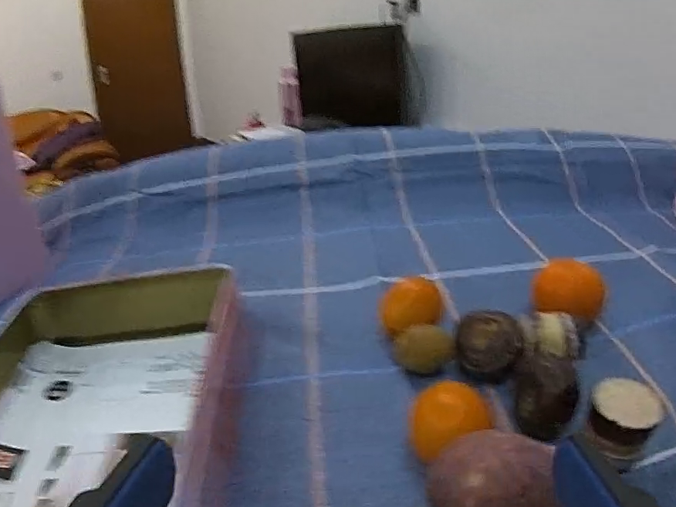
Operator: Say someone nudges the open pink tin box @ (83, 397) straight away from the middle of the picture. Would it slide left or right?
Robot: Left.
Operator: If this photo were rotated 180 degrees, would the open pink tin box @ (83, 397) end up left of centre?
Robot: No.
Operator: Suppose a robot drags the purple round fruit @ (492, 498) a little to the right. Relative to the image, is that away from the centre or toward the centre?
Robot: Away from the centre.
